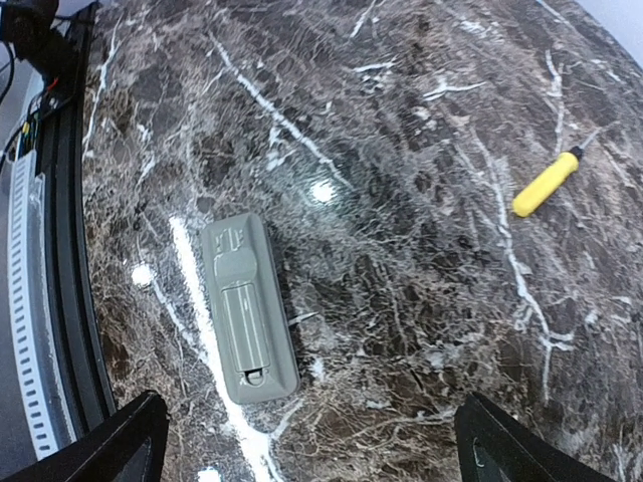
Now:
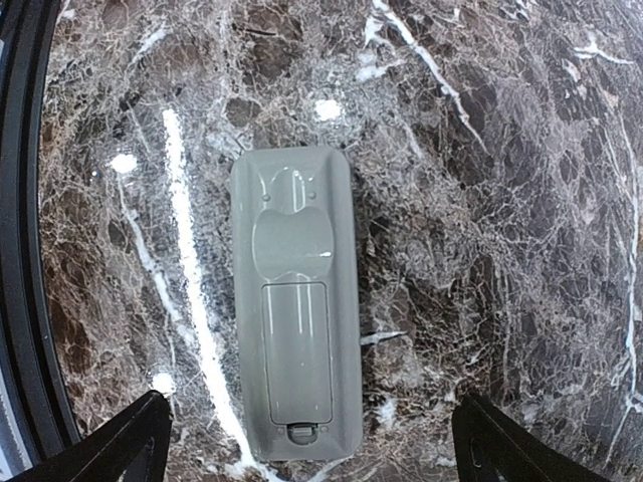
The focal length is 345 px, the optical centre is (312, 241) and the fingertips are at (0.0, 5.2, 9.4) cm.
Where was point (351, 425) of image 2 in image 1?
[285, 369]
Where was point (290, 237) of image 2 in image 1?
[233, 263]
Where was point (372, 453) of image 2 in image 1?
[315, 401]
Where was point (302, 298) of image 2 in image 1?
[243, 294]
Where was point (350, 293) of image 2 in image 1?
[271, 288]
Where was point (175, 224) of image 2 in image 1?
[175, 274]
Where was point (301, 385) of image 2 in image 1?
[248, 345]
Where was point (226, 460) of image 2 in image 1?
[220, 421]
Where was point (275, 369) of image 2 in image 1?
[233, 337]
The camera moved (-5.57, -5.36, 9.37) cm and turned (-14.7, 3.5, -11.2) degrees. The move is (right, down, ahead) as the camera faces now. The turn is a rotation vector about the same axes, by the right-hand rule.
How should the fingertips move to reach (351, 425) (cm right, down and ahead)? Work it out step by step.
In image 1: (285, 369)
Lens distortion: large, but it has little effect on this depth
Corrected for the turn = (285, 369) rotated by (14.7, -3.5, 11.2) degrees = (251, 267)
Parallax in y = 267 - 425 = -158 px
Pixels from centre = 267 - 241 = 26 px
Depth = (focal length × move down - pixels from centre × move ahead) / parallax = (345 × (-5.36) - 26 × 9.37) / (-158) = (-1849.2 - 243.62) / (-158) = -2092.82 / (-158) = 13.2 cm
Right of the camera ≈ 1.7 cm
Down from the camera ≈ 7.8 cm
From the fingertips = (right, down, depth) - fingertips = (1.7, 7.8, 13.2) - (0.0, 5.2, 9.4) = (1.7, 2.6, 3.8) cm
Between the fingers? no
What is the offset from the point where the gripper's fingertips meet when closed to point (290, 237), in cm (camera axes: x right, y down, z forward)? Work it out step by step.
In image 1: (233, 263)
Lens distortion: small
Corrected for the turn = (233, 263) rotated by (14.7, -3.5, 11.2) degrees = (214, 155)
Parallax in y = 155 - 237 = -82 px
Pixels from centre = 155 - 241 = -86 px
Depth = (focal length × move down - pixels from centre × move ahead) / parallax = (345 × (-5.36) - (-86) × 9.37) / (-82) = (-1849.2 - (-805.82)) / (-82) = -1043.38 / (-82) = 12.7 cm
Right of the camera = (x - centre x) × depth / focal length = (290 - 312) × 12.7 / 345 = -0.8 cm
Down from the camera = (y - centre y) × depth / focal length = (237 - 241) × 12.7 / 345 = -0.1 cm
From the fingertips = (right, down, depth) - fingertips = (-0.8, -0.1, 12.7) - (0.0, 5.2, 9.4) = (-0.8, -5.3, 3.3) cm
Between the fingers? no
